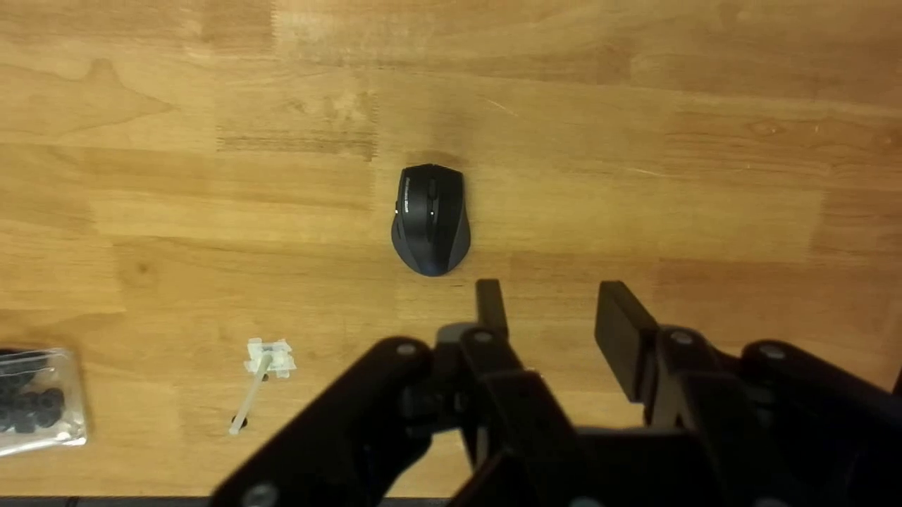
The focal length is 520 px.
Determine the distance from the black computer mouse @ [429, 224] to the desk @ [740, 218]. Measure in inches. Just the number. 11.7
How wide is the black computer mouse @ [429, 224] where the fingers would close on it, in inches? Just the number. 2.6
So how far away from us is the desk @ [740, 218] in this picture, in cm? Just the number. 49.1
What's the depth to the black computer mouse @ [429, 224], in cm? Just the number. 45.0
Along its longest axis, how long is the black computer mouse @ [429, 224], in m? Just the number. 0.103
